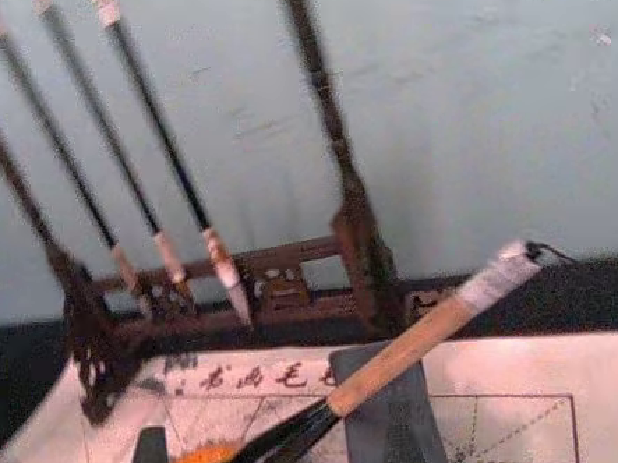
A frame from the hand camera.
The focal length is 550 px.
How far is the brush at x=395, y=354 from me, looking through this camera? 247 mm
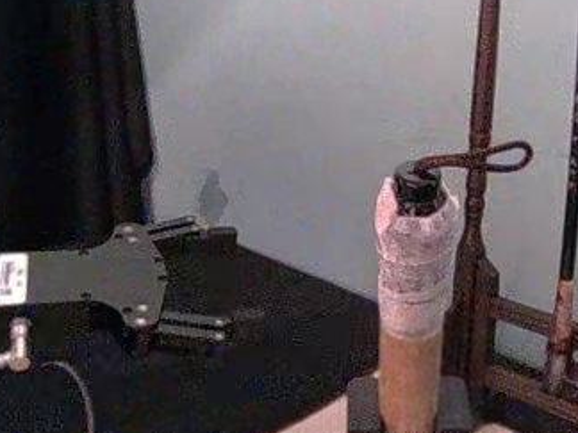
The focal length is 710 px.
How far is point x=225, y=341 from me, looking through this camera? 395 mm
